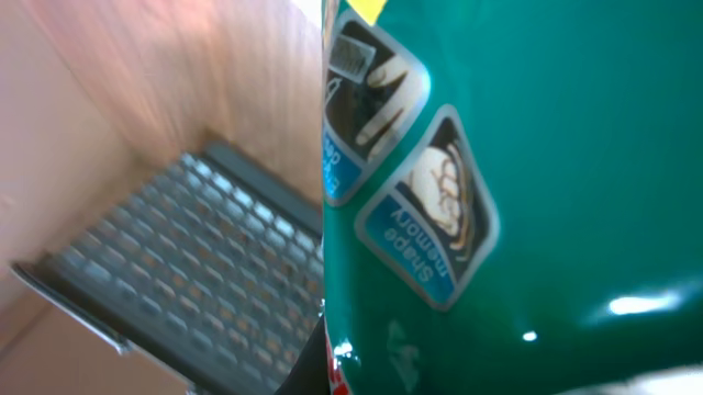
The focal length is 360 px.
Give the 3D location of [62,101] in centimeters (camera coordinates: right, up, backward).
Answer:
(-53.4, 17.7, -65.8)

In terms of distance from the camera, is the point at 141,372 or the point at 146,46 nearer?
the point at 146,46

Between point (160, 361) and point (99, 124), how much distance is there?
0.606 m

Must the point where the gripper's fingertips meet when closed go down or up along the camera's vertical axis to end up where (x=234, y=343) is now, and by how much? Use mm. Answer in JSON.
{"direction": "down", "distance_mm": 142}

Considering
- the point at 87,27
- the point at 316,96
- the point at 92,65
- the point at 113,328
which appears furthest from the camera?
the point at 92,65

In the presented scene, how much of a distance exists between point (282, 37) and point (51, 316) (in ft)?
2.925

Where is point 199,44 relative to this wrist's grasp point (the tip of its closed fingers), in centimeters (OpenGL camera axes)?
(-15.1, 19.0, -26.6)

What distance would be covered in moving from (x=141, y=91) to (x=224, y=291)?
0.340 metres

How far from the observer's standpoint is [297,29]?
0.275 meters

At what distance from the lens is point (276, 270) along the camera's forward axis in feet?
1.568

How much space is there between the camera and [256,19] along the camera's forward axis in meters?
0.289

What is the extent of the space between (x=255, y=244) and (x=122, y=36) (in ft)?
1.010

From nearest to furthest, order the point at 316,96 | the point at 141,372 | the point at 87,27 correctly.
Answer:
the point at 316,96
the point at 87,27
the point at 141,372

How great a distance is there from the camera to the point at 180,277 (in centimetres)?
43.5

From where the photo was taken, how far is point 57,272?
0.394m

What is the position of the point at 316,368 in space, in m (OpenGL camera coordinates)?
(-0.005, -0.030, -0.062)

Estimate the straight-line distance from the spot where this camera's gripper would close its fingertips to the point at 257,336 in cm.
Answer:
38.5

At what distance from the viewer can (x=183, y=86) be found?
0.451 metres

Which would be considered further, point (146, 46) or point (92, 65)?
point (92, 65)

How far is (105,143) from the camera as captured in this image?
81.1 cm

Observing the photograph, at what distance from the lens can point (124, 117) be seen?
0.691m

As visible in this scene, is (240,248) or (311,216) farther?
(311,216)

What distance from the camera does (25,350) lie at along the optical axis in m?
0.765

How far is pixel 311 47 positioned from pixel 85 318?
0.364 metres

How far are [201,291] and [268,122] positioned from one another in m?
0.222

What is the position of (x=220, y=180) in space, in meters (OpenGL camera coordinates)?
(-0.180, 0.023, -0.502)
